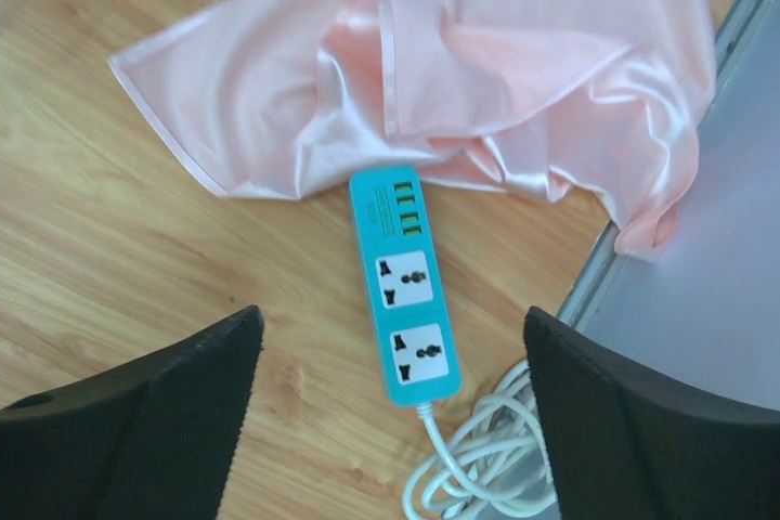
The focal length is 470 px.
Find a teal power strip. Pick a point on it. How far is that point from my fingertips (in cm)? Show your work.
Where the fingertips would meet: at (392, 318), depth ≈ 14.9 cm
Teal power strip: at (410, 314), depth ≈ 30.6 cm
Ahead = object depth − fingertip depth = 30.6 − 14.9 = 15.7 cm
Right of the fingertips ≈ 0.5 cm
Down from the fingertips ≈ 1.8 cm
Distance = √(ahead² + right² + down²) = √(15.7² + 0.5² + 1.8²) = 15.8 cm
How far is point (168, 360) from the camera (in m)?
0.099
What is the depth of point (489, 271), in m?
0.373
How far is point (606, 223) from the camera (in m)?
0.398
